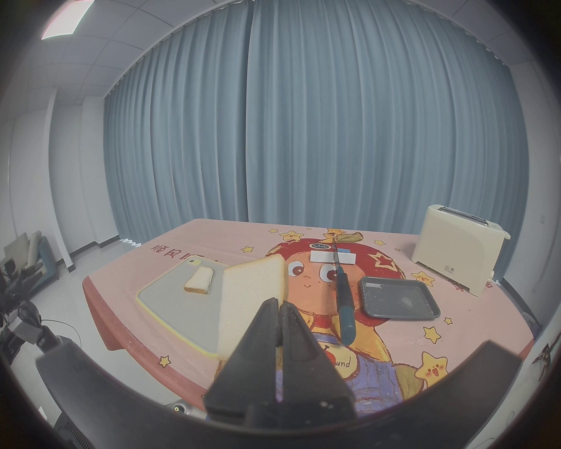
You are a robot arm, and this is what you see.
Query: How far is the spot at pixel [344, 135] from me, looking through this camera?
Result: 0.857 m
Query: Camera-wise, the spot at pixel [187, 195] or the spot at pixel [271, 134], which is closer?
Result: The spot at pixel [271, 134]
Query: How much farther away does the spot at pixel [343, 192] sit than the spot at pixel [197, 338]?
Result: 0.807 m
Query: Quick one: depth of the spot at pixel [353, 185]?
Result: 0.952 m
